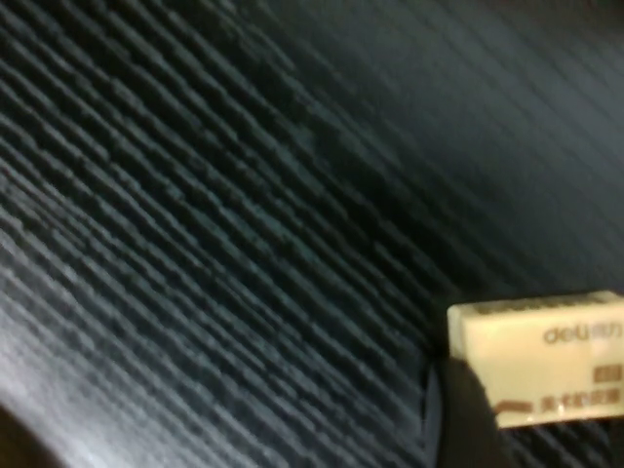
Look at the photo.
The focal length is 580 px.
[request] In this image, is the eraser @ x=545, y=345 over 10 inches away from the camera? (yes/no)
[reply] No.
[request] Let me know the depth of the surface at x=326, y=177. Measure in inches. Leave out the unit.
[reply] 4.6
[request] Check whether the distance from the camera to the surface at x=552, y=201 is below 6.9 inches. (yes/no)
[reply] Yes.
[request] depth from camera for the surface at x=344, y=152
Measure in inches. Leave out the unit.
[reply] 4.5
